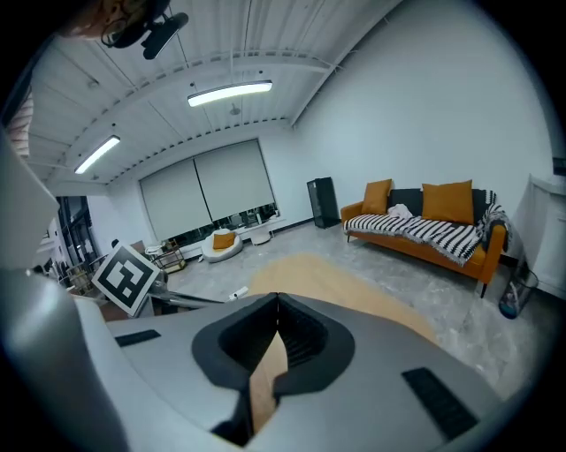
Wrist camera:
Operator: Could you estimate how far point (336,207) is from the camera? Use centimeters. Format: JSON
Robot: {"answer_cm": 270}
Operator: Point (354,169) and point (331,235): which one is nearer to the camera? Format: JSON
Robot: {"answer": "point (354,169)"}
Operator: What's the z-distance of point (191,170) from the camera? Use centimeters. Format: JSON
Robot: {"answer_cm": 281}
